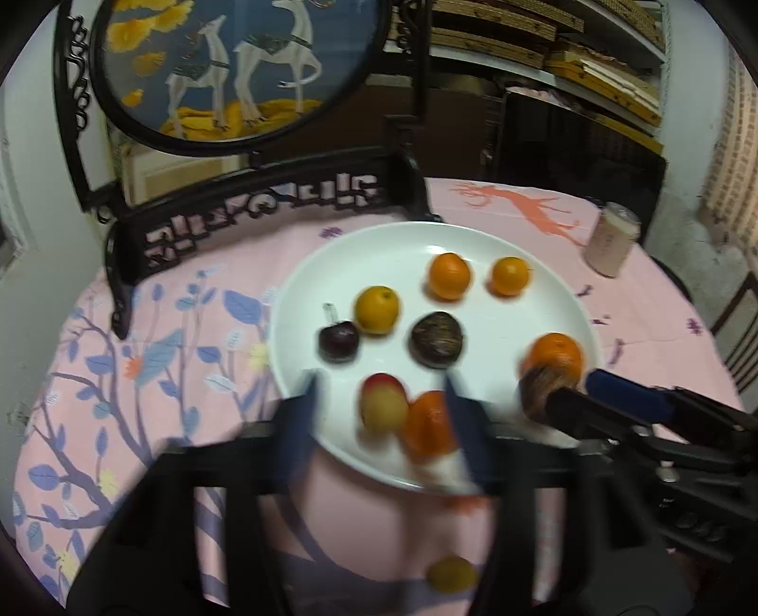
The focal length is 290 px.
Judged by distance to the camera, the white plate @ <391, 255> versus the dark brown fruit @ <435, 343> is farther.
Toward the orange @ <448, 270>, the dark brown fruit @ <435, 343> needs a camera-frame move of 1.9 cm to the right, 5.3 cm up and 4.0 cm forward.
